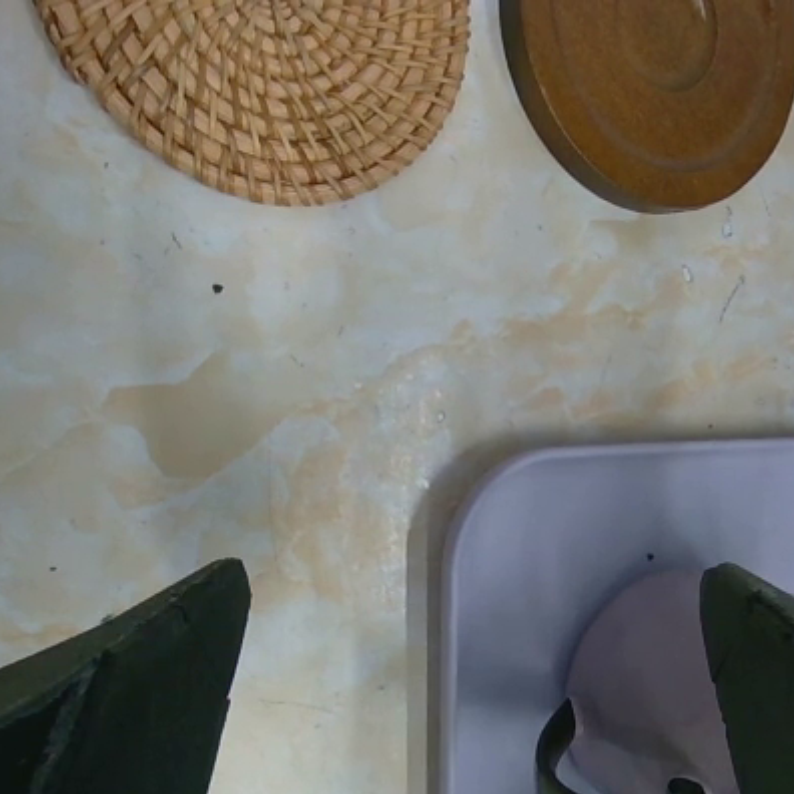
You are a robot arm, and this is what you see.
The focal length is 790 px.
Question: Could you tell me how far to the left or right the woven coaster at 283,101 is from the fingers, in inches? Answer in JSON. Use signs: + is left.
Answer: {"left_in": 1.9}

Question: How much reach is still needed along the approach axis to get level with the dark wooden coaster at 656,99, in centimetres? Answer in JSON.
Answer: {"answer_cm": 16.2}

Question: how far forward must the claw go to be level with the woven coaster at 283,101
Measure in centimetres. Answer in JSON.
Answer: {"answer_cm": 11.4}

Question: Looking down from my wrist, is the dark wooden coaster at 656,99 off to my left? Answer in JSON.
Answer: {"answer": false}

